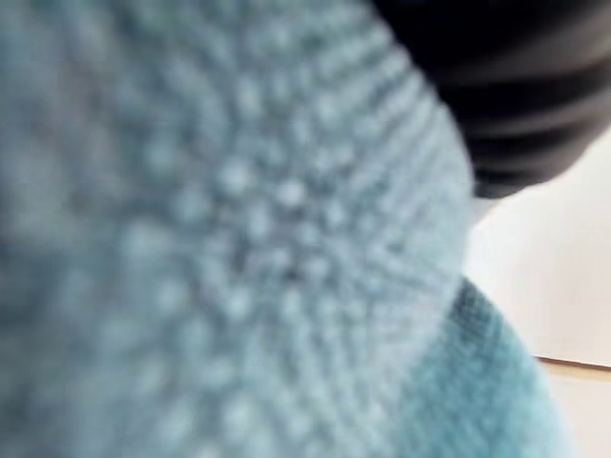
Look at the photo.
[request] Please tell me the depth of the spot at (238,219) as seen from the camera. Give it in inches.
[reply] roughly 3 inches
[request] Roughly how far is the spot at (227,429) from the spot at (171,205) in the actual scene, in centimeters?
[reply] roughly 5 centimeters
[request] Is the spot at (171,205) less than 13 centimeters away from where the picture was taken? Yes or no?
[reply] yes
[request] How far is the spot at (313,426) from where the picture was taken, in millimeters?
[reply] roughly 66 millimeters
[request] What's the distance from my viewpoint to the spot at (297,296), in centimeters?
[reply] roughly 7 centimeters
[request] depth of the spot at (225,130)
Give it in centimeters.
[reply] roughly 7 centimeters
